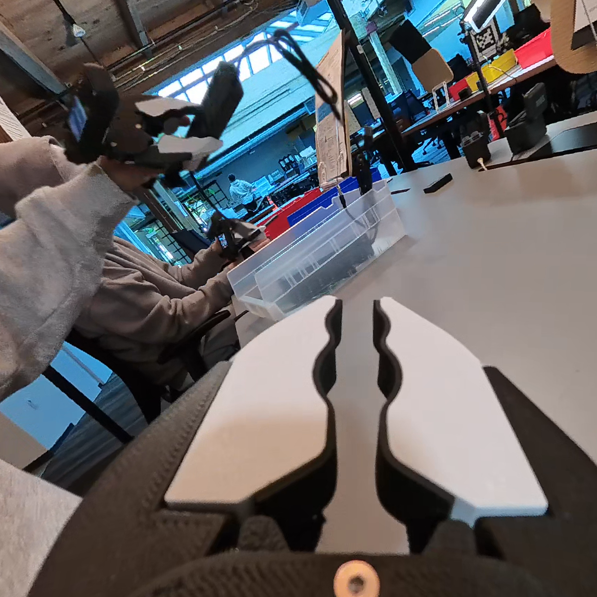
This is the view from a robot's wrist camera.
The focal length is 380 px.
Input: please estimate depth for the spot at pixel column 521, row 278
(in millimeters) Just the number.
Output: 340
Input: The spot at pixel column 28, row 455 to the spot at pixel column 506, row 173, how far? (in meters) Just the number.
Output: 4.330
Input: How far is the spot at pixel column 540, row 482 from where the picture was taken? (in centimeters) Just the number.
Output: 6.0
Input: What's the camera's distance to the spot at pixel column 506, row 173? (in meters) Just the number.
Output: 0.631
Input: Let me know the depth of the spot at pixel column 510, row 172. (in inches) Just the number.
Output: 24.6
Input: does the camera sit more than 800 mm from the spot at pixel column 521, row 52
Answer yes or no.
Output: yes
